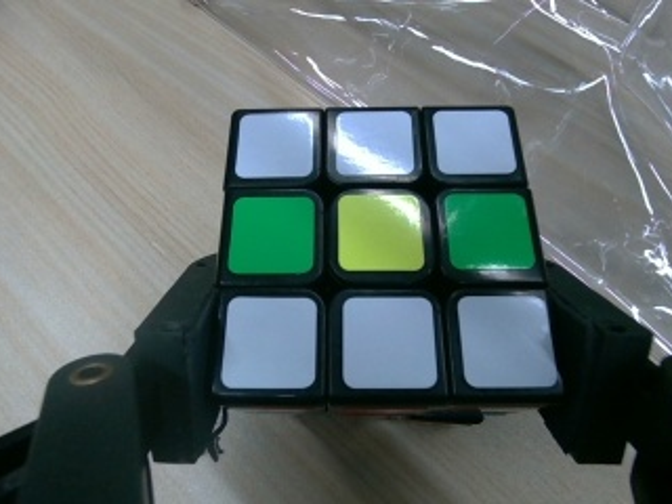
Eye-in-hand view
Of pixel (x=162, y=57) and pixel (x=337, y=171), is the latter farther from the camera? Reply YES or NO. NO
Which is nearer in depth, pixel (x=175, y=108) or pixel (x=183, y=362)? pixel (x=183, y=362)
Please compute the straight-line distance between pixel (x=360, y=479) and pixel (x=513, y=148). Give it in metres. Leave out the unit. 0.088
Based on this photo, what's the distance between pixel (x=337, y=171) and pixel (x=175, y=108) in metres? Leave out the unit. 0.107
